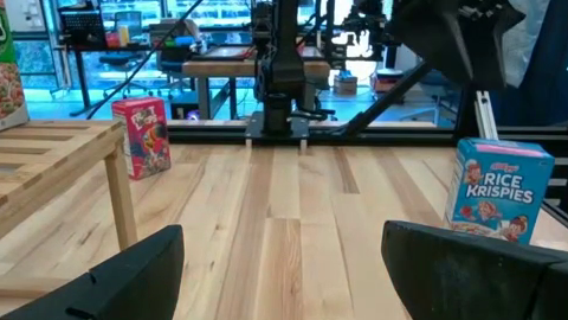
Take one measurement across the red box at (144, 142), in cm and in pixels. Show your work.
Real span ≈ 12.6 cm
Opposite edges: (136, 98), (151, 174)
Span in pixels = √((151 − 136)² + (174 − 98)²) = 77 px
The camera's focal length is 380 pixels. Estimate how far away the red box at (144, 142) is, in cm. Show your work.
Depth = focal length × real span ÷ span in pixels = 380 × 12.6 ÷ 77 = 62.2 cm
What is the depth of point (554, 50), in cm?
329.0
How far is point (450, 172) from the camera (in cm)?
63.9
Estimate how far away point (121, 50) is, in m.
4.111
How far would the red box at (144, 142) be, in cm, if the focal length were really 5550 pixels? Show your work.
Depth = focal length × real span ÷ span in pixels = 5550 × 12.6 ÷ 77 = 908.2 cm
